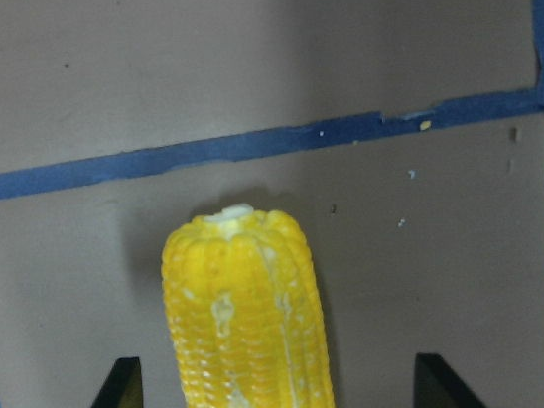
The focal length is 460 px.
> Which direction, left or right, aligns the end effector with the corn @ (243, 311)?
left
